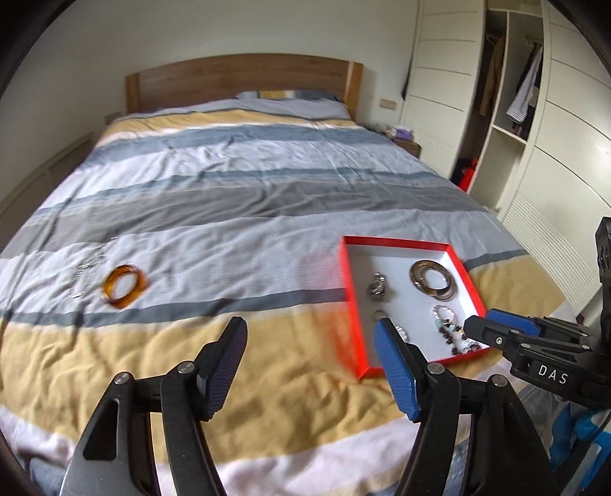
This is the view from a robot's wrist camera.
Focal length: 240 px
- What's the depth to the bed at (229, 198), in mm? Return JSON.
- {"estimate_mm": 478}
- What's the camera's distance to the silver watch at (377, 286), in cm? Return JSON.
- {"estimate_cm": 33.2}
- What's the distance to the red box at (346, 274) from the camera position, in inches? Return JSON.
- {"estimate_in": 12.5}
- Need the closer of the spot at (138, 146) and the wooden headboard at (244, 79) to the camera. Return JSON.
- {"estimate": "spot at (138, 146)"}
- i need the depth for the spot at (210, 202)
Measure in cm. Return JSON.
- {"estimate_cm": 45.8}
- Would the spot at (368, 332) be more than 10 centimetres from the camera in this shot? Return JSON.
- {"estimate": true}
